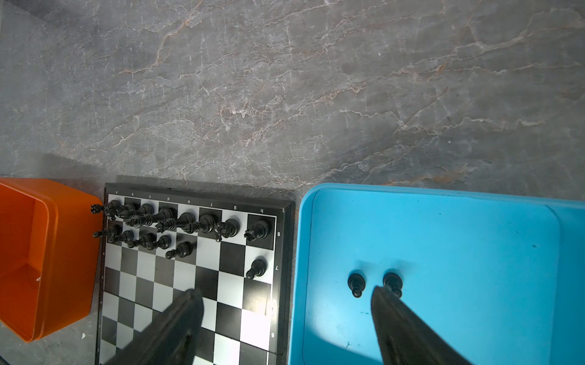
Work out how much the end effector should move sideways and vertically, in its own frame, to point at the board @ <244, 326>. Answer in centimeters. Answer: Left: 4.1 cm, down: 13.5 cm.
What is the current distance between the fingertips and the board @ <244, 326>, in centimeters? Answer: About 15.5 cm.
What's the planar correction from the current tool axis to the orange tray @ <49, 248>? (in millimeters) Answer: Left: 300 mm, down: 103 mm.
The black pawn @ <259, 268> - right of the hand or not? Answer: No.
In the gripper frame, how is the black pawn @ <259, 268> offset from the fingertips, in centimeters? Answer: Left: 2.4 cm, down: 7.3 cm, forward: 8.1 cm.
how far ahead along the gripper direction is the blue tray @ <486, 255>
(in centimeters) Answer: About 5.6 cm.
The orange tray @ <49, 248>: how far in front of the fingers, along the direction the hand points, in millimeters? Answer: About 139 mm.
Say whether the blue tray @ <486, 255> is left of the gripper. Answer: No.
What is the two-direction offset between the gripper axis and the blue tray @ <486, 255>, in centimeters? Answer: Right: 15.9 cm, down: 3.4 cm.
